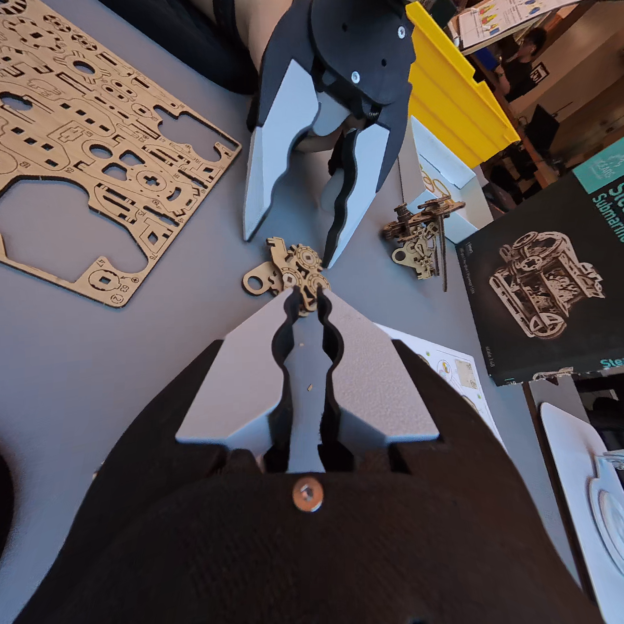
> Depth reading at pixel (109, 321)?
4.7 inches.
> hey which is further back, pixel (50, 530) or pixel (225, 133)
Pixel (225, 133).
> Less than 7 inches between the lens and pixel (442, 399)? Write 1 for yes and 0 for no.
1
> How far from the camera would you say pixel (292, 69) is?
5.8 inches.
> If you measured straight from pixel (225, 133) to pixel (292, 69) with a ruler, what would you get?
3.3 inches.
> Calculate the distance from pixel (109, 321) to pixel (50, 530).
3.0 inches.
> Camera-to-pixel (24, 514) range?
3.4 inches.
